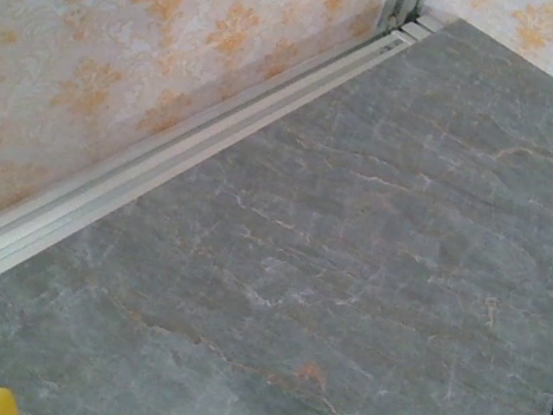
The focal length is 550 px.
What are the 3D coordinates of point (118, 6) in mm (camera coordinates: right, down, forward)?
(-109, -138, 371)

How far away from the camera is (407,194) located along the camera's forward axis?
43.2cm

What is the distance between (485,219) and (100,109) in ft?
1.037

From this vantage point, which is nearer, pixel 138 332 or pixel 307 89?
pixel 138 332

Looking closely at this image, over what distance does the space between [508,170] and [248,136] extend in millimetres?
226

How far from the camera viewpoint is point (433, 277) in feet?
1.270

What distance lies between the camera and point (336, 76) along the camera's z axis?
518 millimetres

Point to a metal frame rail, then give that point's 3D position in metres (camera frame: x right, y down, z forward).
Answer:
(118,180), at (-0.117, -0.020, 0.401)

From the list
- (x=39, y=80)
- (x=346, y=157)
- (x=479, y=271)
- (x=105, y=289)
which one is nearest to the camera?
(x=105, y=289)

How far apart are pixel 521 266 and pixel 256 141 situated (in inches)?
8.87

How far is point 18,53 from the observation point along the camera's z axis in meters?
0.341

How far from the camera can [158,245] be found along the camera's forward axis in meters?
0.367

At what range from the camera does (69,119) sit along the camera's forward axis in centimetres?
41.0

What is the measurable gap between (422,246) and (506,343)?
3.42 inches

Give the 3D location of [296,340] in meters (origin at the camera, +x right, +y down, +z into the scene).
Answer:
(0.013, 0.083, 0.341)

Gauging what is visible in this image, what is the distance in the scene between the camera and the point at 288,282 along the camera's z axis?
36.6 cm

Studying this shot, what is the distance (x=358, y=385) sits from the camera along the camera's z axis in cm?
33.0

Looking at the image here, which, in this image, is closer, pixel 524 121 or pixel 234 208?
pixel 234 208
